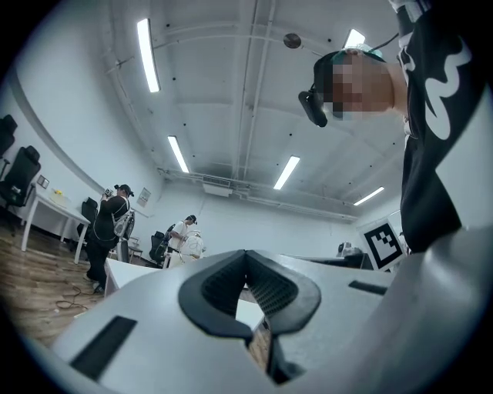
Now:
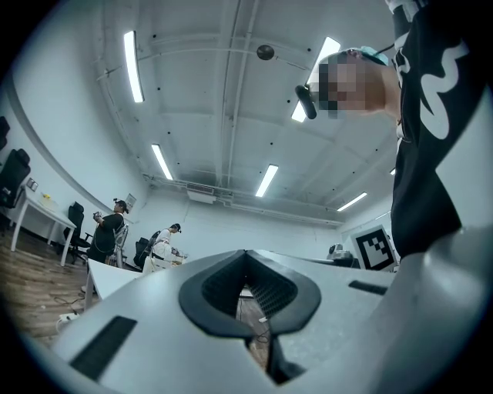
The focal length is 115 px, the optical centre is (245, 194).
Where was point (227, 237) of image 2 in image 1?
[243, 230]
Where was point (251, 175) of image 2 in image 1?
[268, 168]
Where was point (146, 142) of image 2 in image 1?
[161, 135]
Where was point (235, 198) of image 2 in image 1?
[251, 190]
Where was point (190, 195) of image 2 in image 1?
[206, 188]
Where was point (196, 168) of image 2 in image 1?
[211, 160]
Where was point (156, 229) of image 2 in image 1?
[172, 222]
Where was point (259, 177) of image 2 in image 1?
[276, 169]
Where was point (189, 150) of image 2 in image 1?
[205, 142]
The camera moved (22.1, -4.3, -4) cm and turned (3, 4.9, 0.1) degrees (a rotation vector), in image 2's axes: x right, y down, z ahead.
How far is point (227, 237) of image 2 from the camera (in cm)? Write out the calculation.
Same point in image 1: (243, 230)
Lens distortion: small
Corrected for the turn = (243, 230) rotated by (-3, -4.9, -0.1) degrees = (233, 237)
Shift in x = 233 - 227 = 6 px, too small to triangulate
Depth ~ 361.6 cm
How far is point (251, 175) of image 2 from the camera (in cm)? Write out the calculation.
Same point in image 1: (268, 168)
Lens distortion: small
Corrected for the turn = (268, 168) rotated by (-3, -4.9, -0.1) degrees = (258, 175)
Shift in x = 258 - 251 = 7 px, too small to triangulate
Depth ~ 364.5 cm
